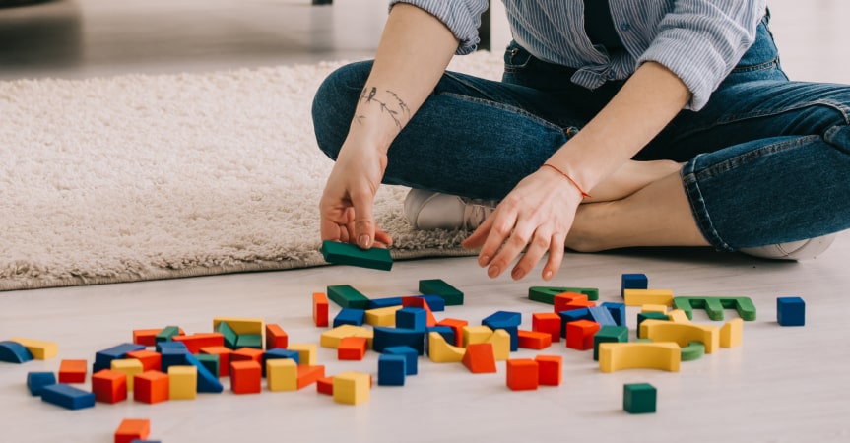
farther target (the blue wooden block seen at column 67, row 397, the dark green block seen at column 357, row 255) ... The dark green block.
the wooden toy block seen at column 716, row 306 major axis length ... 0.4 ft.
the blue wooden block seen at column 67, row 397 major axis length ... 0.2 ft.
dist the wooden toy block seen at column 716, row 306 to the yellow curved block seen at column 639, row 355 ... 0.7 ft.
